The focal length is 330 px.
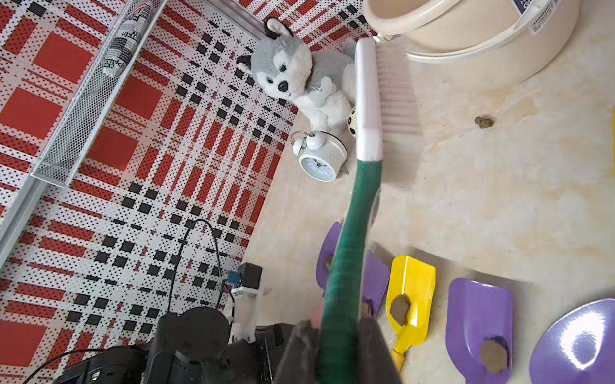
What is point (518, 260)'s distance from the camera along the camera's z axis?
0.329 metres

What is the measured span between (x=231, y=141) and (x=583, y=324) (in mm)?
748

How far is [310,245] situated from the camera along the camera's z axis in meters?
0.624

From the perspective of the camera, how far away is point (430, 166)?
458 mm

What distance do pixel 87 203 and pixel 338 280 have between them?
0.740 metres

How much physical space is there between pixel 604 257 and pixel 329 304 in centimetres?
31.1

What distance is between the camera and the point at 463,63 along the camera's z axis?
36.3 cm

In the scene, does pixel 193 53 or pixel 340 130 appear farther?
pixel 193 53

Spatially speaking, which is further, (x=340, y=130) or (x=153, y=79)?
(x=153, y=79)

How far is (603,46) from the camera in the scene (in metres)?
0.321

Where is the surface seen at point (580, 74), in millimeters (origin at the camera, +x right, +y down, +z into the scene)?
(303, -121, 332)

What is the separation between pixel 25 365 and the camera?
2.192ft

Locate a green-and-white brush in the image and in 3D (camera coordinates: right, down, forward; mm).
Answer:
(369,99), at (28, -38, 141)

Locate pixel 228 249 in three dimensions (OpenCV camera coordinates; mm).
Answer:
(-191, 130, 862)

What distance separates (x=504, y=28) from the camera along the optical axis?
30.7cm

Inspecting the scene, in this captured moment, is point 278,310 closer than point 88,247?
Yes

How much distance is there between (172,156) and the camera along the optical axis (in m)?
0.773

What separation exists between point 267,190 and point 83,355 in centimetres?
48.7
